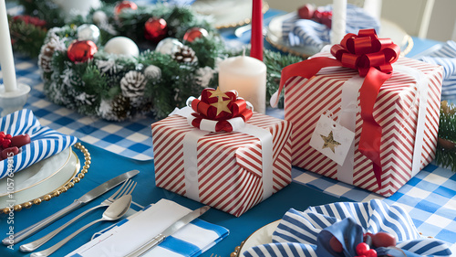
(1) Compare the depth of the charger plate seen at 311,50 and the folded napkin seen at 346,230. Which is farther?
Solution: The charger plate.
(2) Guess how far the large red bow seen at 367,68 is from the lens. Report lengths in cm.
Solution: Around 118.1 centimeters.
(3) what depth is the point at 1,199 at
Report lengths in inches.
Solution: Around 45.7 inches.
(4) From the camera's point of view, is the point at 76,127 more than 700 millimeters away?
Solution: Yes.
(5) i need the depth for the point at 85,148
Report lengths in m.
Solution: Around 1.319 meters.
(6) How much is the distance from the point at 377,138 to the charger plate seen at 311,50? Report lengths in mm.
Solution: Around 467 millimeters.
